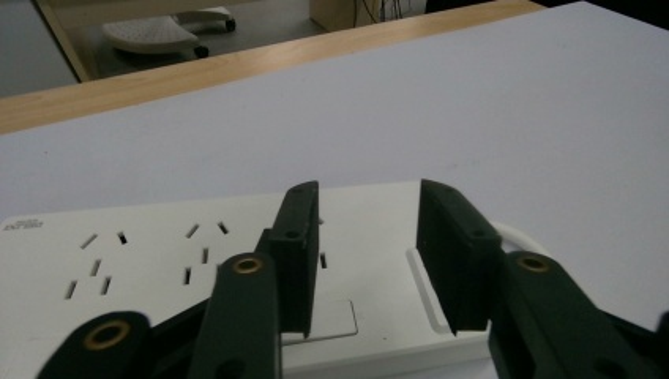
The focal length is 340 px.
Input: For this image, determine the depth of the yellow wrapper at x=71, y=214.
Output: yellow wrapper not found
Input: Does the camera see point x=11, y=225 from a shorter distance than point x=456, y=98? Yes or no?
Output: yes
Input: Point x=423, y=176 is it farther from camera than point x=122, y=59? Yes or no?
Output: no
